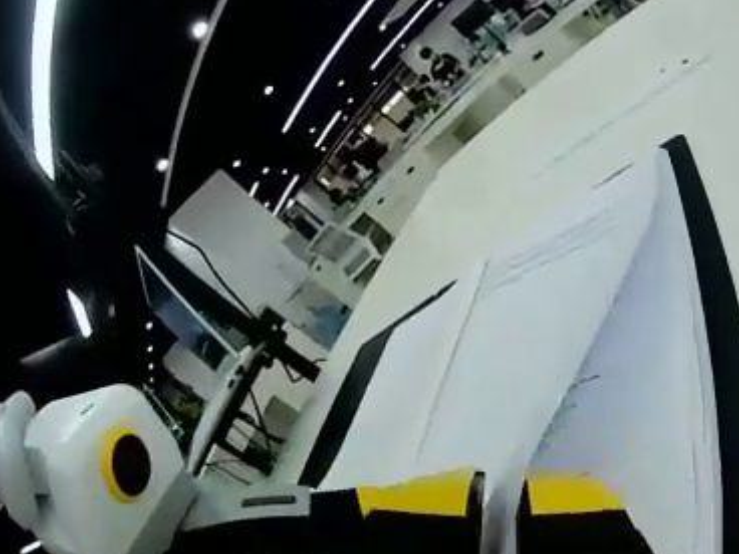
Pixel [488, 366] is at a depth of 259 mm.
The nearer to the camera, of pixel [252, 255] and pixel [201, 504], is pixel [201, 504].
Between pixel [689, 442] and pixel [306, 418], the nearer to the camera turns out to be pixel [689, 442].
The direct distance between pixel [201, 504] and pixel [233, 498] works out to 17 mm.
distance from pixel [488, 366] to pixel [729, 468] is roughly 174 mm
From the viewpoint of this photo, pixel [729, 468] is 89 mm away.
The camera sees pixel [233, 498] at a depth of 176 mm.
